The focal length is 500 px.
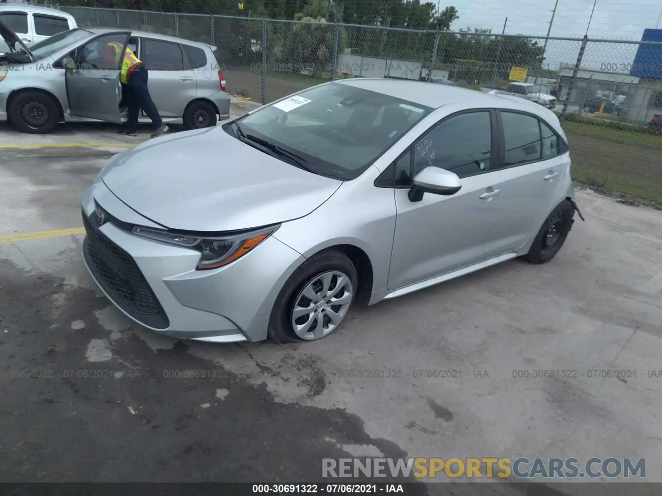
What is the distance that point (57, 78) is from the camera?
7.12m

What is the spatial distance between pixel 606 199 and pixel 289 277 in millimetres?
6618

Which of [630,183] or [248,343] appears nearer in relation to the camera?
[248,343]

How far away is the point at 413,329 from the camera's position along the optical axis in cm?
368

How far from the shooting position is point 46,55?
23.8 feet

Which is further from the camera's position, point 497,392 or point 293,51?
point 293,51

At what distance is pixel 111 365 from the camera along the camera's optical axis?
286cm

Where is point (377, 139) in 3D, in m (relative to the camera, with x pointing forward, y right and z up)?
(3.52, 0.33, 0.77)

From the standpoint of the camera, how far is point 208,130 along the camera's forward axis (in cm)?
421

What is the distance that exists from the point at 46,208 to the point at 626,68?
9800 mm

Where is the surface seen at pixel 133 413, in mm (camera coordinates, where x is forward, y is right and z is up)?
(2574, -1024, -861)

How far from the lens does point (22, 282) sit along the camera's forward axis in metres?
3.50

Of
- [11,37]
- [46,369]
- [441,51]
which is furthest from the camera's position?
[441,51]

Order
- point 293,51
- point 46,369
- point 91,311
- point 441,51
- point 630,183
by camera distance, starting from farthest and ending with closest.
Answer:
point 293,51, point 441,51, point 630,183, point 91,311, point 46,369

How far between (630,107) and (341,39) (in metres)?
7.03

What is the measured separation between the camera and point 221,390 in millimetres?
2803

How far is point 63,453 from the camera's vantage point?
7.54ft

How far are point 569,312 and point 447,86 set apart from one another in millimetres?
2270

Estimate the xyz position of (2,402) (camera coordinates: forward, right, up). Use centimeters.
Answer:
(253, -168, -79)

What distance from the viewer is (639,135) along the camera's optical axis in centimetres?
1095

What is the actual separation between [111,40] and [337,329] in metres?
6.47

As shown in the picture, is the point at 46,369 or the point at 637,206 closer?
the point at 46,369

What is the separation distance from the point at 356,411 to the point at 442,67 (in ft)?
32.2
